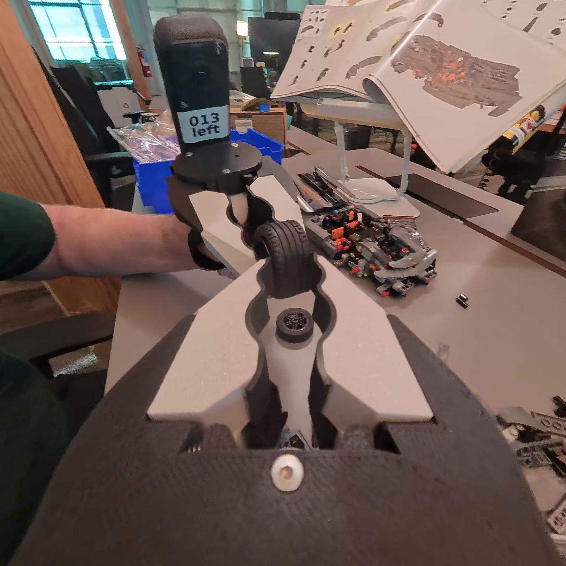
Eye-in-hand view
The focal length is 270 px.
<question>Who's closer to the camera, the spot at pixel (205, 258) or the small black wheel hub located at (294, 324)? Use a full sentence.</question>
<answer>Depth-wise, of the spot at pixel (205, 258) and the small black wheel hub located at (294, 324), the nearer is the spot at pixel (205, 258).</answer>
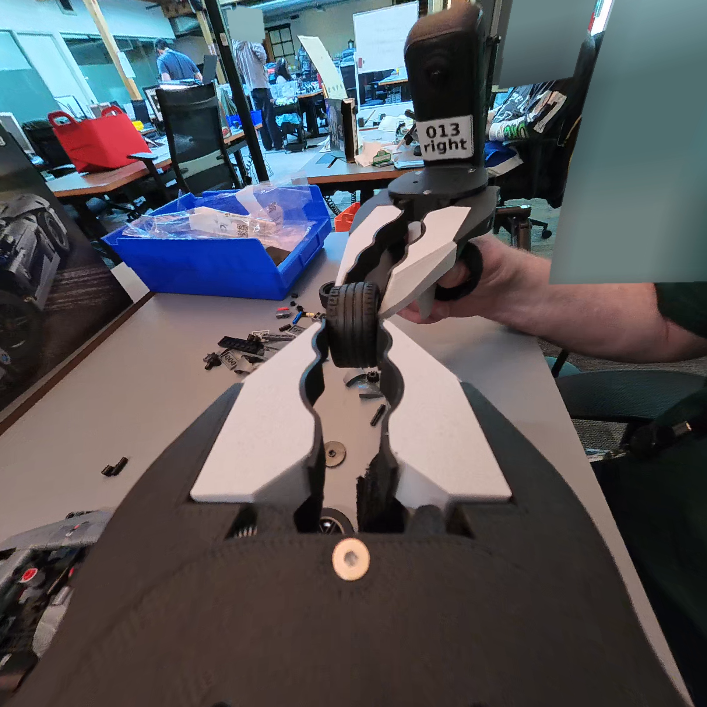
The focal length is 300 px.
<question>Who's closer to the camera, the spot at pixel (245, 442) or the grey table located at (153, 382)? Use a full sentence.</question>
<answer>Depth-wise, of the spot at pixel (245, 442) and the grey table located at (153, 382), the nearer is the spot at pixel (245, 442).</answer>
